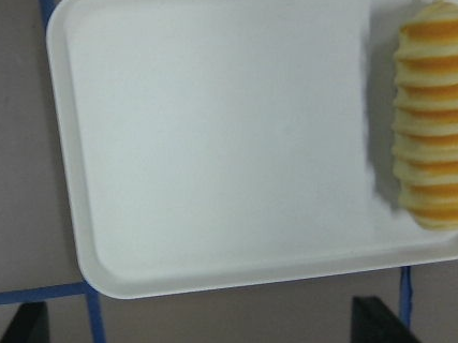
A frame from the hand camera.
how much to move the arm left or right and up or down so it lines up with the bread
Answer in cm. Return JSON. Count right and up as positive.
Answer: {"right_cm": 17.1, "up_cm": 3.7}
How deep is the bread relative to the fingertips, in the gripper's pointing direction? Answer in cm. Return JSON.
Answer: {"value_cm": 16.0}
